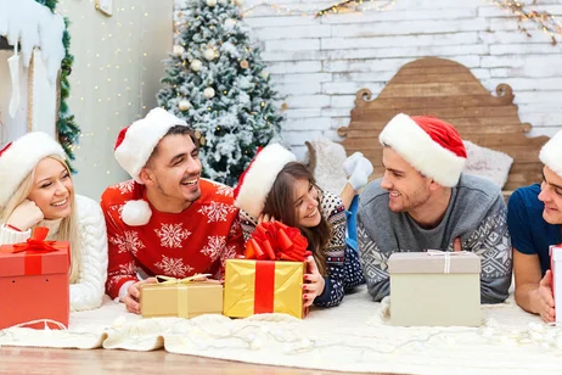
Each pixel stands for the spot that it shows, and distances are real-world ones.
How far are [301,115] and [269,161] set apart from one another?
366 cm

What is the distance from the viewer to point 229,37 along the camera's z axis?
5399mm

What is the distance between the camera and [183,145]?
248cm

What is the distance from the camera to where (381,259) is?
7.75 feet

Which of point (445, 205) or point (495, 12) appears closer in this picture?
point (445, 205)

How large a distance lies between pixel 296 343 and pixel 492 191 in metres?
0.99

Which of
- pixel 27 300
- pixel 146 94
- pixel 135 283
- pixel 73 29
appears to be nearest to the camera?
pixel 27 300

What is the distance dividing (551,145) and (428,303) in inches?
24.5

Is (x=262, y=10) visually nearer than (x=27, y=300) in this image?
No

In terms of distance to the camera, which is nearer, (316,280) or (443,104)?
(316,280)

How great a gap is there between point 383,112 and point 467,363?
4.36m

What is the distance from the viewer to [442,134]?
7.41 feet

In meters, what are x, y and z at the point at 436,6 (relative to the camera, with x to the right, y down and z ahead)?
(1.30, -1.52, 5.69)

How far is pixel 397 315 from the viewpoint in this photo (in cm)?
194

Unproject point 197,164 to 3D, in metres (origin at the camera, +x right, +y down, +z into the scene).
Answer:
(-0.30, -0.08, 2.49)

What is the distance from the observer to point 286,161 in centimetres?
239

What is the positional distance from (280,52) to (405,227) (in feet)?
12.9

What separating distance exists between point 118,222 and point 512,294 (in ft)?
4.97

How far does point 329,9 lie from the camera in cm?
590

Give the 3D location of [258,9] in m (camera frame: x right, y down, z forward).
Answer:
(-0.20, -1.59, 6.07)

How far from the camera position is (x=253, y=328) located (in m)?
1.85

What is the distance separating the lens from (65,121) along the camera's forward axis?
419 cm

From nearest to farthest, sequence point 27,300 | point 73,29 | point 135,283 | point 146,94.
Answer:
point 27,300
point 135,283
point 73,29
point 146,94
